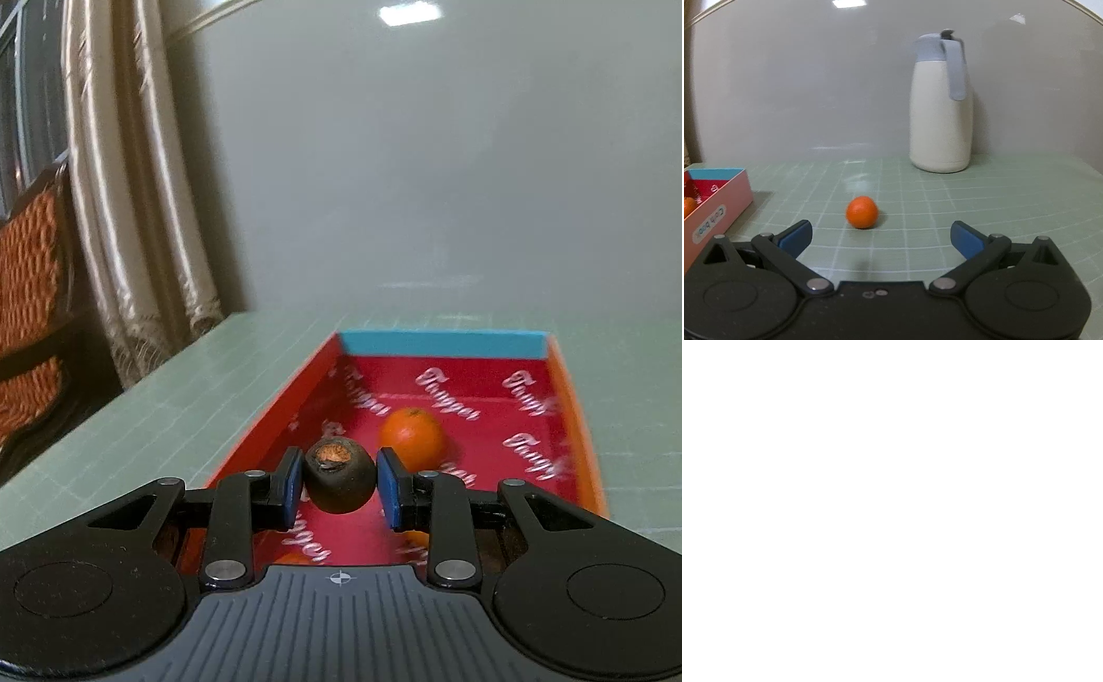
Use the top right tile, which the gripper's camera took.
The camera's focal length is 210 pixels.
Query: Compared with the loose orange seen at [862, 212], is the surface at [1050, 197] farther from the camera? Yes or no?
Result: yes
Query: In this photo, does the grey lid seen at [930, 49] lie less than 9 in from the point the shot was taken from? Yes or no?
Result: no
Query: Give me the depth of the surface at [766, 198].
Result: approximately 31.0 cm
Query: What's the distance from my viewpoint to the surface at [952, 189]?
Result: approximately 34.0 cm
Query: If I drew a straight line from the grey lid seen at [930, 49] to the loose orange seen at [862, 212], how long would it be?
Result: approximately 29.5 cm
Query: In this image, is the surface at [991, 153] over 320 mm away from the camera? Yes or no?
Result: yes
